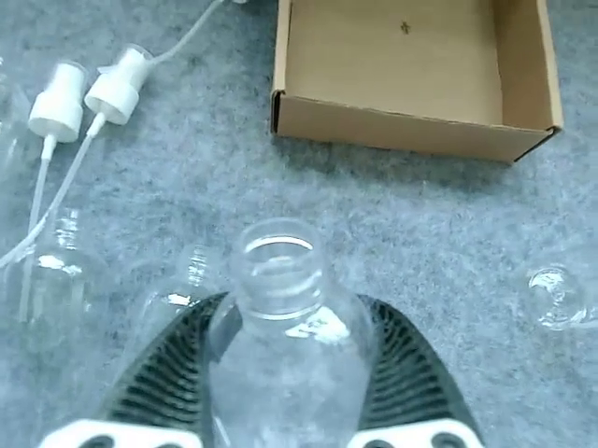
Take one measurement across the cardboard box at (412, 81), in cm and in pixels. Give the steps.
Physical span: about 15.7 cm
Edge pixels: (273, 81), (558, 81)
Span in the image = 558 - 273 = 285 px
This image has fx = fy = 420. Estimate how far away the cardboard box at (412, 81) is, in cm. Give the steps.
Distance = focal length * physical span / span in the image = 420 * 15.7 / 285 = 23.1 cm
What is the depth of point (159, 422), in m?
0.081
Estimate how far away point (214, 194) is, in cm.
23.1
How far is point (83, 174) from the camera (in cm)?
22.5
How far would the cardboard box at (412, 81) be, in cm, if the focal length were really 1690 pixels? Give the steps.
Distance = focal length * physical span / span in the image = 1690 * 15.7 / 285 = 93.1 cm
